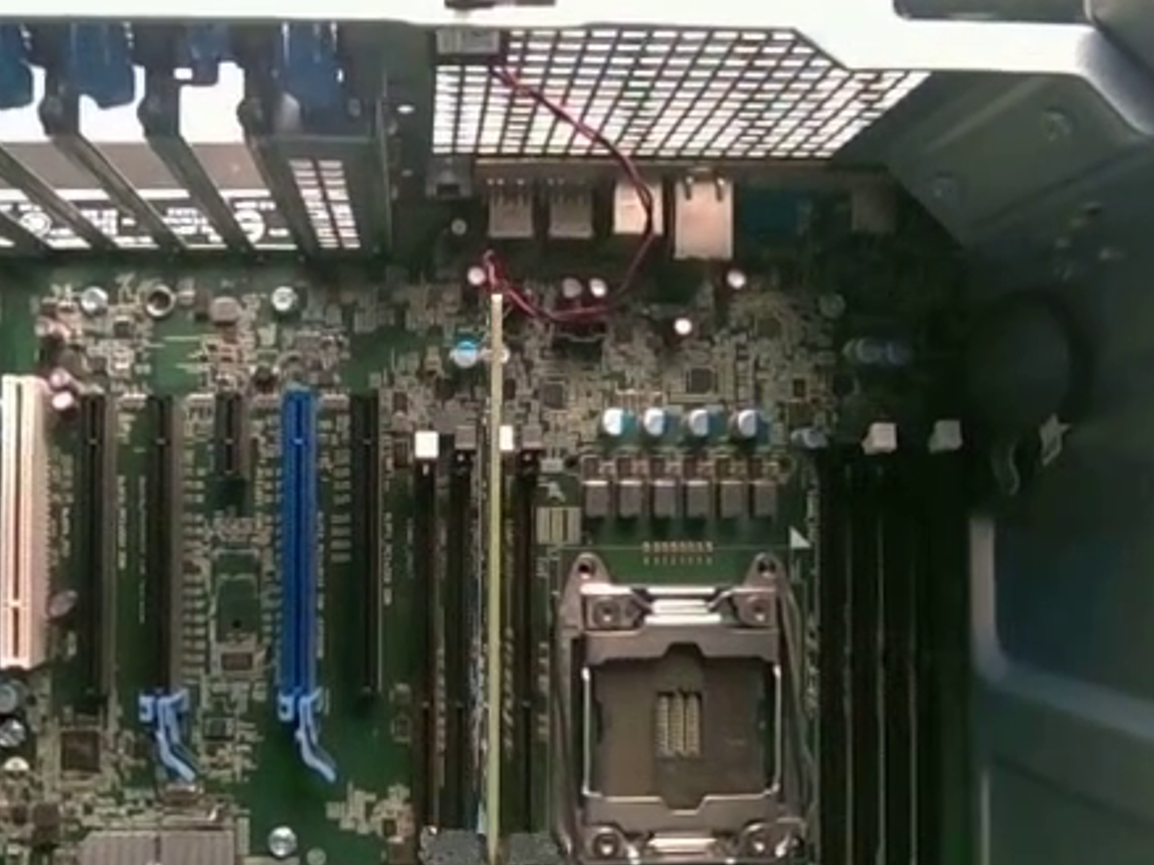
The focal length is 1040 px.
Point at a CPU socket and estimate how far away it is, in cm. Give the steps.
Location: (674, 698)
Opposite edges: (680, 587), (680, 863)
Size in the image = 863 - 587 = 276 px
Real size ~ 8.4 cm
Distance = focal length * real size / size in the image = 1040 * 8.4 / 276 = 31.7 cm
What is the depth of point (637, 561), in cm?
32.0
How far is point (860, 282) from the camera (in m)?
0.325
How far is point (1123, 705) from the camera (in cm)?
25.4
